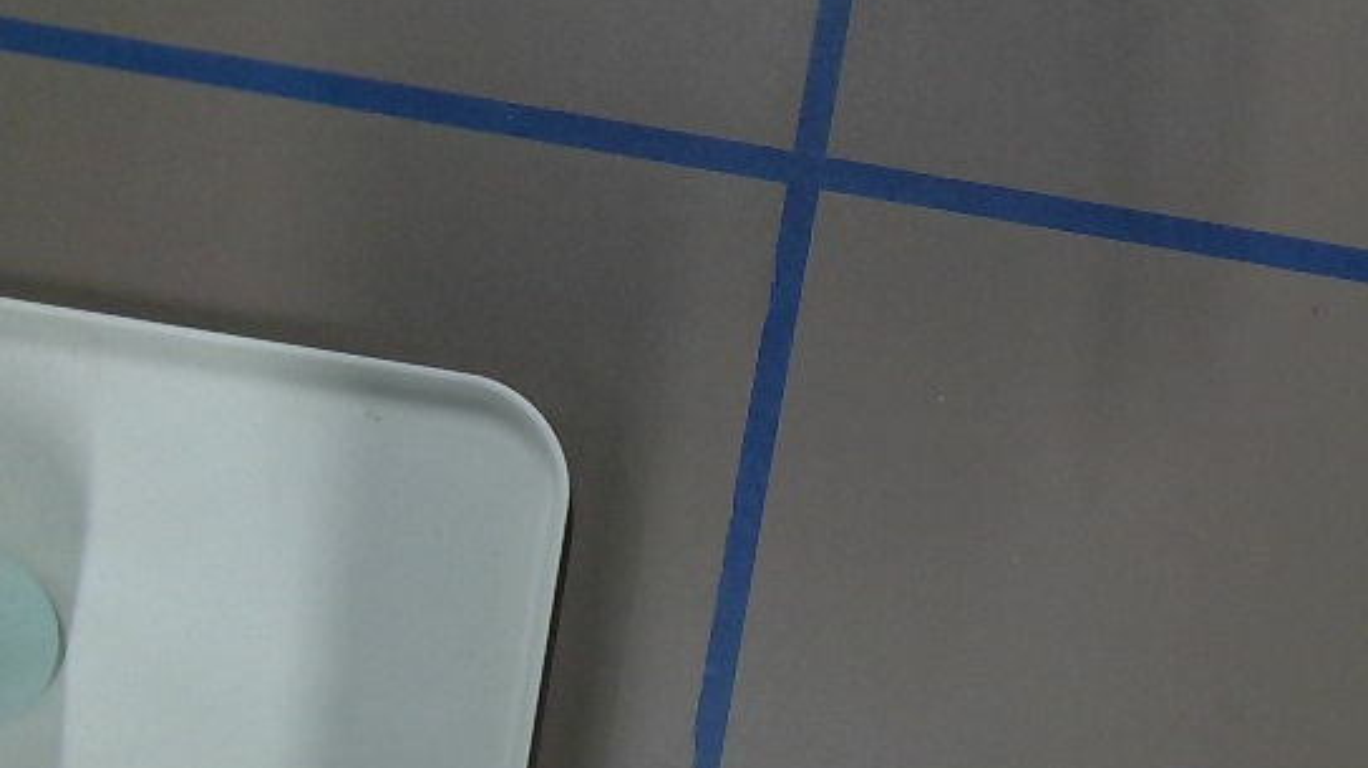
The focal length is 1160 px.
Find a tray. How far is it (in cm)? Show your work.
Position in the image: (293, 547)
Opposite edges: (57, 672), (530, 746)
Apparent size = √((530 − 57)² + (746 − 672)²) = 479 px
Real size ≈ 15.1 cm
Depth = focal length × real size ÷ apparent size = 1160 × 15.1 ÷ 479 = 36.6 cm
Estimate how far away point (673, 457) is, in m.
0.37
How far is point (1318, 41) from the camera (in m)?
0.36
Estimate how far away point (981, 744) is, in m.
0.37
